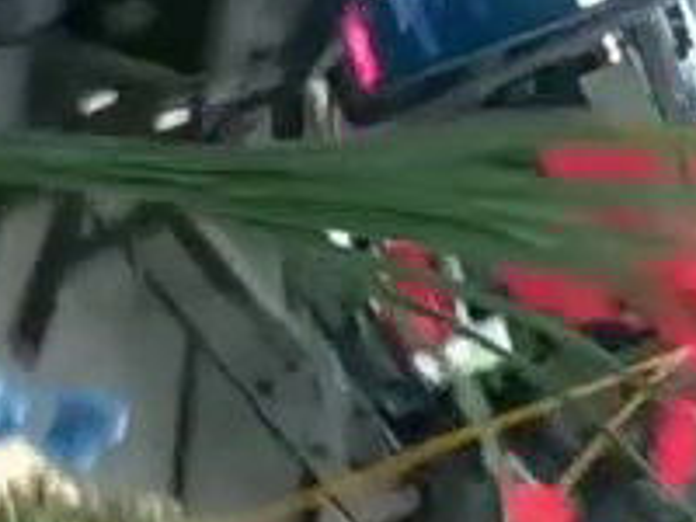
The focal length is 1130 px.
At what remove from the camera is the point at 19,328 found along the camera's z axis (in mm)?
2678

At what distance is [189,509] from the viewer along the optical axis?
309.7 centimetres

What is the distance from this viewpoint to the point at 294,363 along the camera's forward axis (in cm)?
403.0

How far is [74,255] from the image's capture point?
3081 mm

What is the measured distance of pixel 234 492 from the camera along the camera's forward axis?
3387 millimetres

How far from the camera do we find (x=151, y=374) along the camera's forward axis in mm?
3223

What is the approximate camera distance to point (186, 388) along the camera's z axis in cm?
339.0

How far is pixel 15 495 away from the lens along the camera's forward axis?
0.82m

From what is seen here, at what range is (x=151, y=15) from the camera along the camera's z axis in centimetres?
28.5
